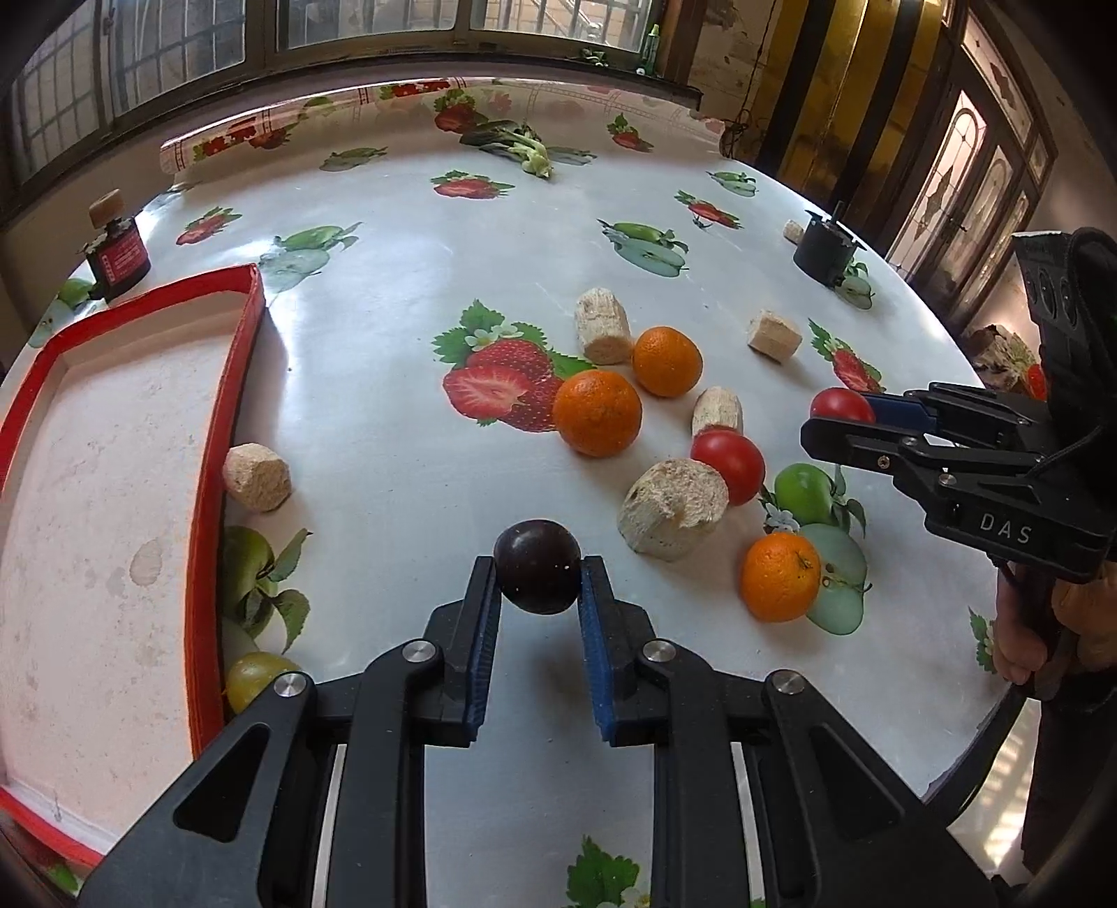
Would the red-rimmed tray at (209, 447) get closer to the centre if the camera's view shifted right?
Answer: no
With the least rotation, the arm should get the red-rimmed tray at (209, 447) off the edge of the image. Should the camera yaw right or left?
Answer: right
